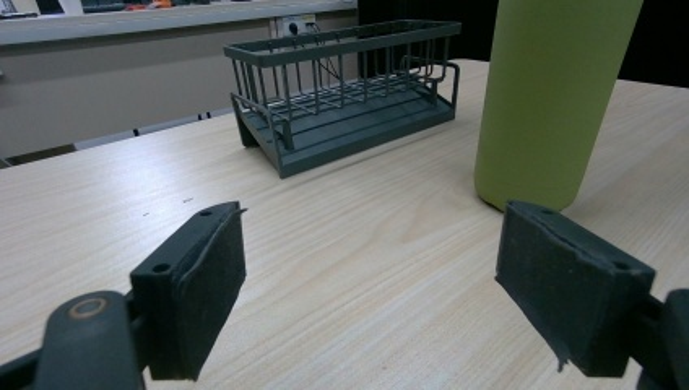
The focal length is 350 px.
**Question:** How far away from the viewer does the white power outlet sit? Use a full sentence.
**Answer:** Seen from the camera, the white power outlet lies at a depth of 64.3 in.

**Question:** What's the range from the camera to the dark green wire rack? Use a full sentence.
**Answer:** As far as I can tell, the dark green wire rack is 15.4 in from the camera.

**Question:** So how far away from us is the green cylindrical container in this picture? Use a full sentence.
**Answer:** The range from the camera to the green cylindrical container is 7.5 in.

